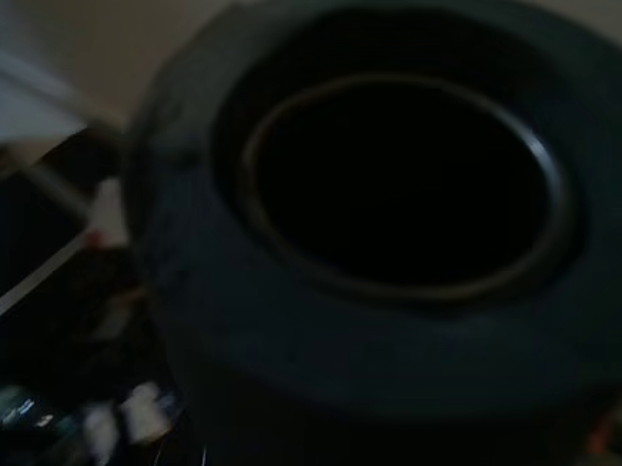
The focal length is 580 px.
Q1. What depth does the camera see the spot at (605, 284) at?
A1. approx. 3.8 centimeters

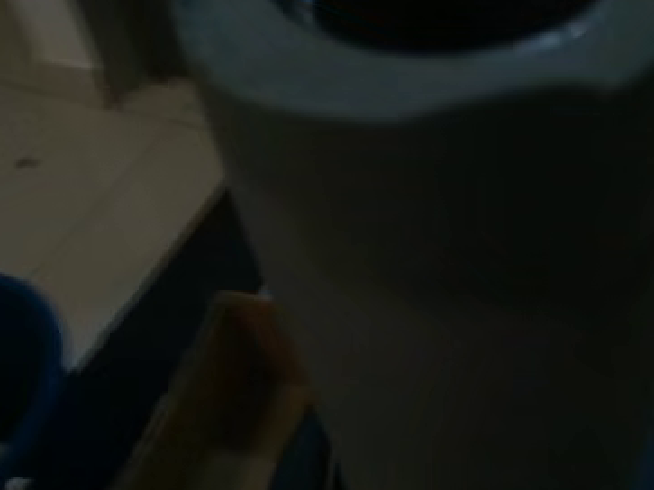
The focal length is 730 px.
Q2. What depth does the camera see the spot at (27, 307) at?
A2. approx. 77.0 centimeters

